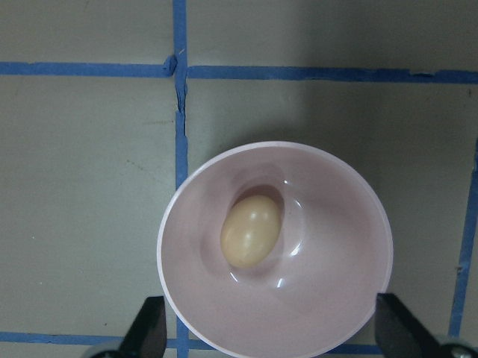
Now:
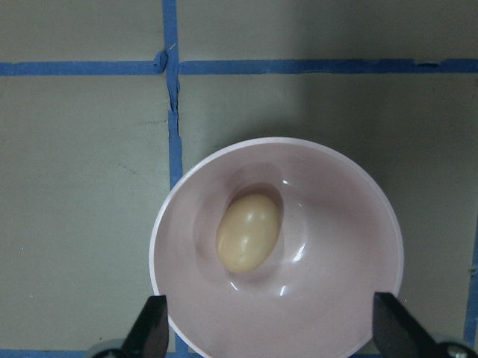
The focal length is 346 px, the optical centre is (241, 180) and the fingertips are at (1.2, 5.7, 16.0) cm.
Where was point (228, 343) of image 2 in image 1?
[227, 330]
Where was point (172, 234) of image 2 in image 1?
[179, 228]
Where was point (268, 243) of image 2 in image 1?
[269, 240]
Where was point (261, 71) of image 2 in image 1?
[265, 77]
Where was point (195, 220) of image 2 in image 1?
[200, 215]
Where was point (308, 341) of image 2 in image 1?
[303, 329]
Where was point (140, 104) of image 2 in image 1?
[149, 105]
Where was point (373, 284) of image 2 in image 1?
[364, 278]
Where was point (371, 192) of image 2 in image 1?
[365, 194]
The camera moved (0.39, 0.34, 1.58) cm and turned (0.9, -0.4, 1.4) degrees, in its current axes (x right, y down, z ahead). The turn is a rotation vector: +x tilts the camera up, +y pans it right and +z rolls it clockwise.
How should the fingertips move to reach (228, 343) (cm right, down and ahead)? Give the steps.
In image 1: (227, 330)
Lens distortion: small
Without the rotation = (227, 330) rotated by (-0.9, 0.4, -1.4) degrees = (233, 337)
Disparity in y = 337 - 343 = -6 px, too small to triangulate
Depth by eye ≈ 22.6 cm
Right of the camera = (x - centre x) * depth / focal length = (228 - 241) * 22.6 / 346 = -0.8 cm
Down from the camera = (y - centre y) * depth / focal length = (343 - 180) * 22.6 / 346 = 10.6 cm
Offset = (right, down, depth) - fingertips = (-0.8, 10.6, 22.6) - (1.2, 5.7, 16.0) = (-2.0, 4.9, 6.6) cm
Would the fingertips close on that exact spot? no
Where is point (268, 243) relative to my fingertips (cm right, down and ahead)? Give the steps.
In image 1: (269, 240)
Lens distortion: small
Without the rotation = (269, 240) rotated by (-0.9, 0.4, -1.4) degrees = (273, 245)
Disparity in x = 273 - 268 = 5 px, too small to triangulate
Depth by eye ≈ 24.3 cm
Right of the camera = (x - centre x) * depth / focal length = (268 - 241) * 24.3 / 346 = 1.9 cm
Down from the camera = (y - centre y) * depth / focal length = (243 - 180) * 24.3 / 346 = 4.4 cm
Offset = (right, down, depth) - fingertips = (1.9, 4.4, 24.3) - (1.2, 5.7, 16.0) = (0.7, -1.3, 8.3) cm
Would the fingertips close on that exact spot? no
